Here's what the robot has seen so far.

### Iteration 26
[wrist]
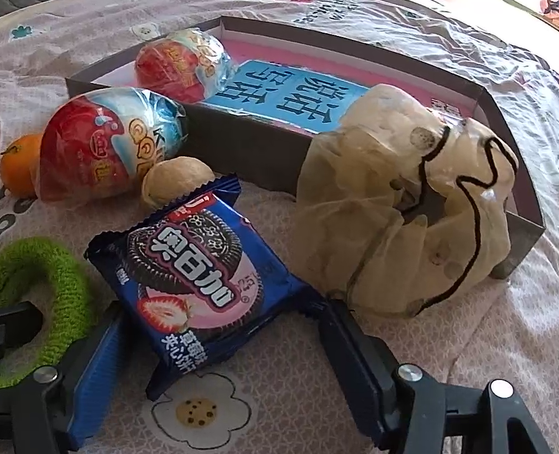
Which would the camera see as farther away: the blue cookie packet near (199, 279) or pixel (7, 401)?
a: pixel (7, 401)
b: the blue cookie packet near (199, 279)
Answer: b
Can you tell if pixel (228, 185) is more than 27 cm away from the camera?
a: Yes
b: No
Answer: b
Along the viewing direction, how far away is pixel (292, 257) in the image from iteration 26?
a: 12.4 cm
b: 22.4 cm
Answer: a

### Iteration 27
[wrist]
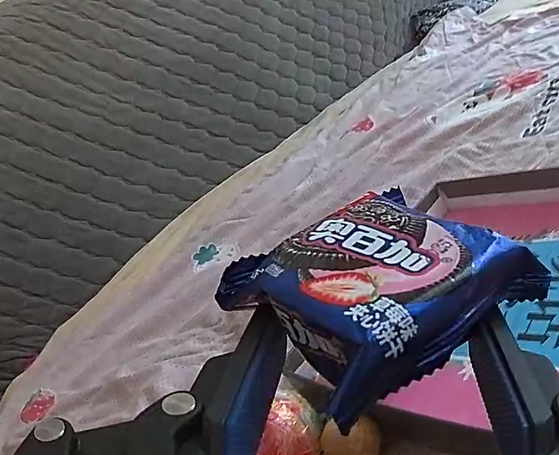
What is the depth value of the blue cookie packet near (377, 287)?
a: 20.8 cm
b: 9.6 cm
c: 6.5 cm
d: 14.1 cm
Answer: b
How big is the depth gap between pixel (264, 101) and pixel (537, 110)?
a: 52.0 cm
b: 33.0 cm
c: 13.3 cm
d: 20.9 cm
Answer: a
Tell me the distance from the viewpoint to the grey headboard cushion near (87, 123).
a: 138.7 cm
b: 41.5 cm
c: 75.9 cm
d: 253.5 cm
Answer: c
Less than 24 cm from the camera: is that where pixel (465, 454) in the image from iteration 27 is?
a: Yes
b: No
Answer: a
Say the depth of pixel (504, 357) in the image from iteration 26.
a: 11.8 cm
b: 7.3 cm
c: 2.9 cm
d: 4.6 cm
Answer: a

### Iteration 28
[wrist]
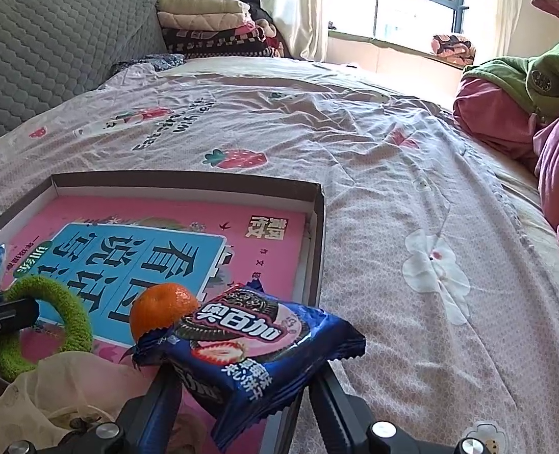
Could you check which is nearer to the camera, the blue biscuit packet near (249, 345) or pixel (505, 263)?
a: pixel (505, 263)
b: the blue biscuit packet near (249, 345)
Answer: b
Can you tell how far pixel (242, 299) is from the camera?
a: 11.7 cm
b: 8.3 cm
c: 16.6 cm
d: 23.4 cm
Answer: a
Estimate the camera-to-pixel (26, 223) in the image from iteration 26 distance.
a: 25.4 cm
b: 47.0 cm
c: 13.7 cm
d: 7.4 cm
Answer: c
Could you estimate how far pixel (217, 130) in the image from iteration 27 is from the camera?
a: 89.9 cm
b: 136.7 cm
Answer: a
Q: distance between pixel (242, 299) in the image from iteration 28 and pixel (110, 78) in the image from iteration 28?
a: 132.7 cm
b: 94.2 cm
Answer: b
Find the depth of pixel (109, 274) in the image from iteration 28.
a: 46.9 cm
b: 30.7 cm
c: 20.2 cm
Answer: c
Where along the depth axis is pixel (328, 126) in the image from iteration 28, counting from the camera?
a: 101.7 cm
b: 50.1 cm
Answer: b
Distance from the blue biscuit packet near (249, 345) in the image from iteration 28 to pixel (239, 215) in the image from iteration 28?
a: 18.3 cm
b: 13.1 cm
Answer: a
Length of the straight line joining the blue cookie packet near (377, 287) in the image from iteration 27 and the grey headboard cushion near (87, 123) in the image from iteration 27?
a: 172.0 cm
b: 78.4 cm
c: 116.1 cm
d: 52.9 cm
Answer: b
